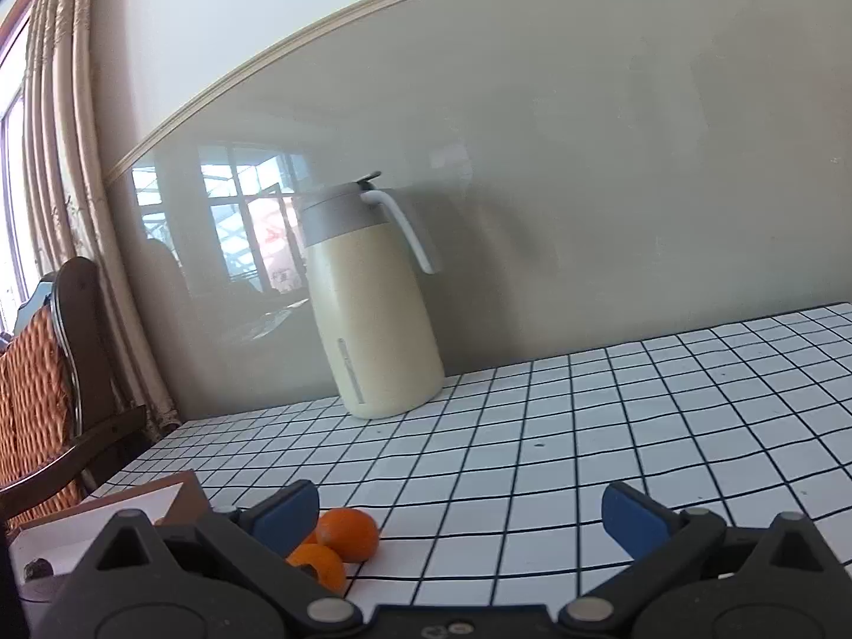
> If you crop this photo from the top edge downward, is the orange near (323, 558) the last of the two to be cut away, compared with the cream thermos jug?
yes
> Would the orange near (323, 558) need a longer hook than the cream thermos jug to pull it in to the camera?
no
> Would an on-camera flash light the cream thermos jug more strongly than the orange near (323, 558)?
no
